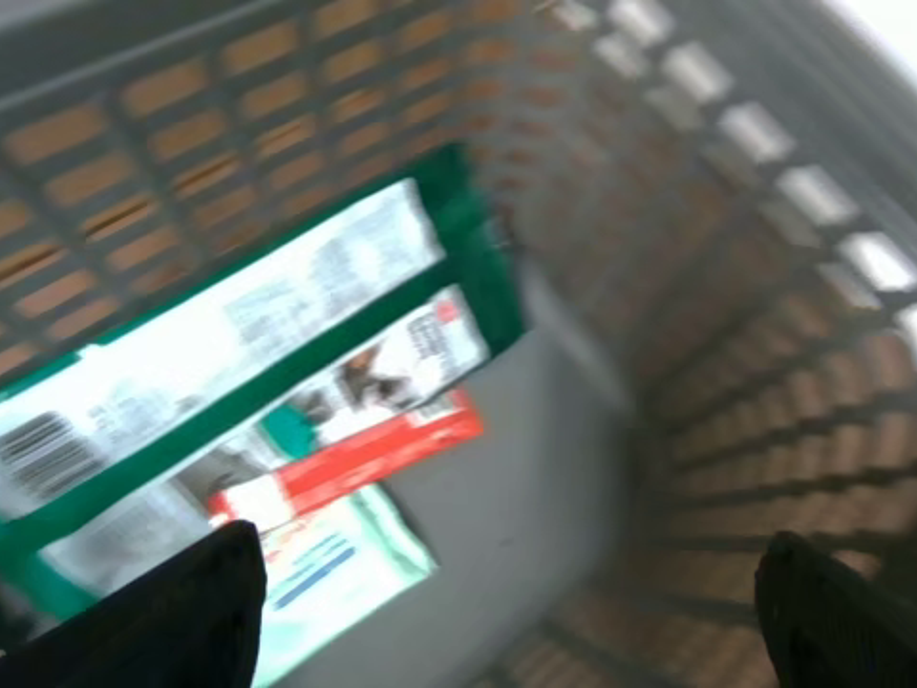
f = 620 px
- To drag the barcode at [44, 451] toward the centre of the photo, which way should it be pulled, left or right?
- Right.
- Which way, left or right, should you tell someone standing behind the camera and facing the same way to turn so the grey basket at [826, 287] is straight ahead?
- Right.
